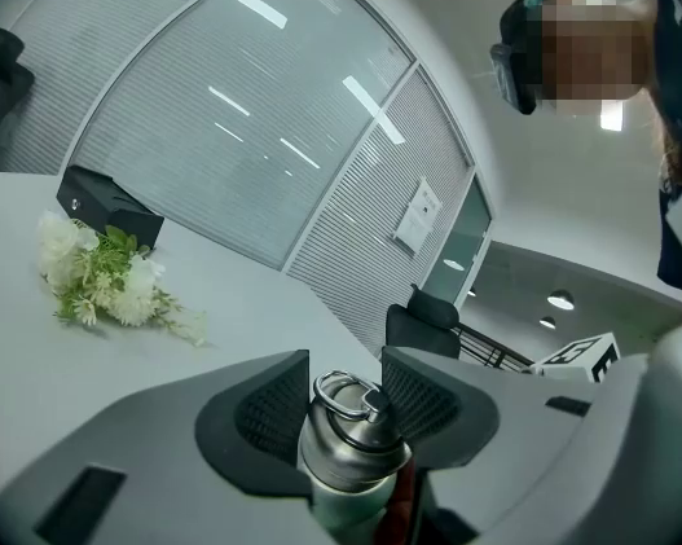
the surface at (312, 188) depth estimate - 0.85 m
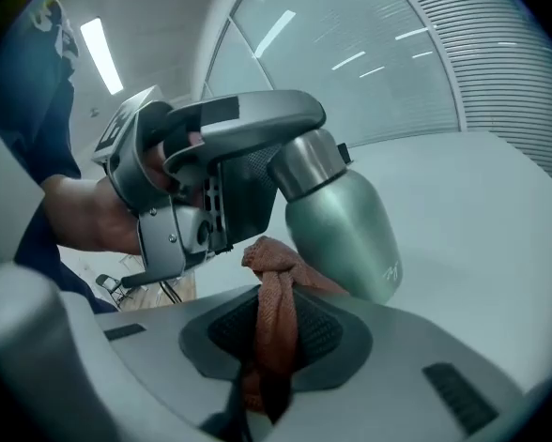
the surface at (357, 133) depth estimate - 0.69 m
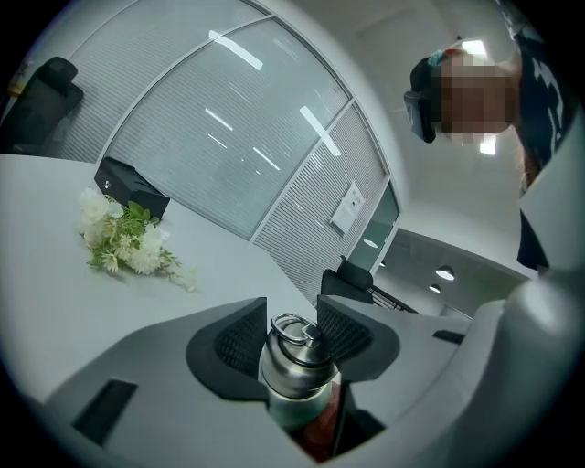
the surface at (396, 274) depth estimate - 3.30 m
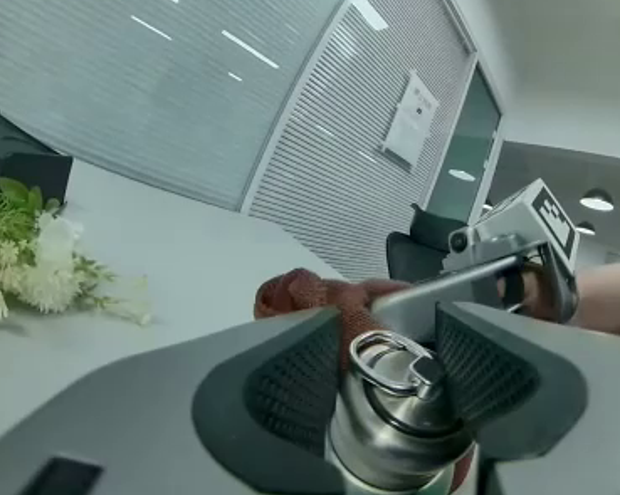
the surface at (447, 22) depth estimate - 1.00 m
